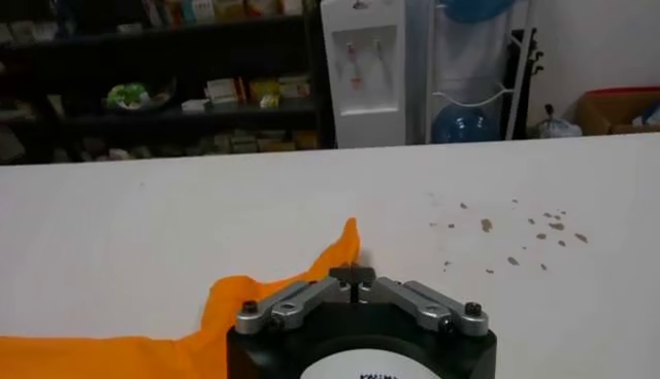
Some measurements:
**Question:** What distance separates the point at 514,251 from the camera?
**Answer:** 26 cm

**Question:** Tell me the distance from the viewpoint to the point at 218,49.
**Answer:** 171 cm

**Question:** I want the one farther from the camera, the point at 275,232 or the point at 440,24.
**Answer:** the point at 440,24

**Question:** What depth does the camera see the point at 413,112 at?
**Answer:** 175 cm

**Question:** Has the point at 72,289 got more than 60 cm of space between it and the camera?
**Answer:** no

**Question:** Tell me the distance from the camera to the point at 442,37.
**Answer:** 155 cm

